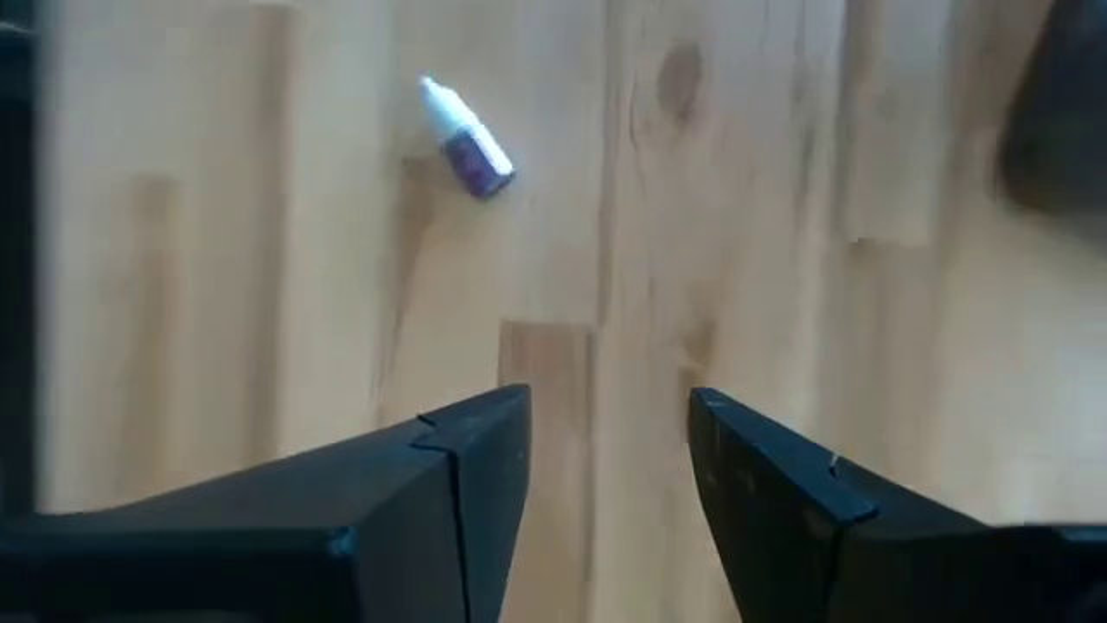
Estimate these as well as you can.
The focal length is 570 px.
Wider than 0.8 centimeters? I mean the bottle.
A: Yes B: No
A
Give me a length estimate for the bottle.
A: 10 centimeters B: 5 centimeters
B
